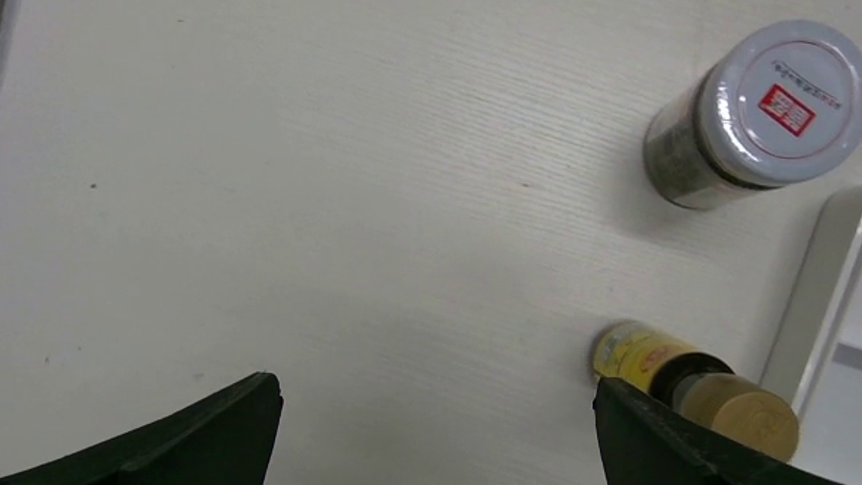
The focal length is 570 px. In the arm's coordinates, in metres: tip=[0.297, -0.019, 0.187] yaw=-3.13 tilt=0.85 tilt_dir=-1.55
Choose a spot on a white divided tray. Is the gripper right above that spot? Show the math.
White divided tray: pixel (849, 361)
Where the gripper would land: (450, 341)
Gap right in the image ≈ 0.219 m
Gap up in the image ≈ -0.011 m
Image right, in the arm's axes = (cos(yaw), sin(yaw)) = (cos(-3.13), sin(-3.13)) = (-1.000, -0.012)
Image up, in the arm's axes = (-sin(yaw), cos(yaw)) = (0.012, -1.000)
Move = gap right * image right + gap up * image up = 0.219 * (-1.000, -0.012) + (-0.011) * (0.012, -1.000) = (-0.219, 0.008) m
New position = tip + move = (0.297, -0.019) + (-0.219, 0.008) = (0.078, -0.011) m
Length of the move = sqrt((-0.219)^2 + 0.008^2) = 0.219 m
Lined up (within 0.02 m)? 0.219 >= 0.02, so no
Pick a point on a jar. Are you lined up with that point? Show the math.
Jar: pixel (778, 114)
Where the gripper would land: (450, 341)
Gap right in the image ≈ 0.128 m
Gap up in the image ≈ 0.095 m
Image right, in the arm's axes = (cos(yaw), sin(yaw)) = (cos(-3.13), sin(-3.13)) = (-1.000, -0.012)
Image up, in the arm's axes = (-sin(yaw), cos(yaw)) = (0.012, -1.000)
Move = gap right * image right + gap up * image up = 0.128 * (-1.000, -0.012) + 0.095 * (0.012, -1.000) = (-0.127, -0.097) m
New position = tip + move = (0.297, -0.019) + (-0.127, -0.097) = (0.170, -0.116) m
Length of the move = sqrt((-0.127)^2 + (-0.097)^2) = 0.160 m
Lined up (within 0.02 m)? 0.160 >= 0.02, so no
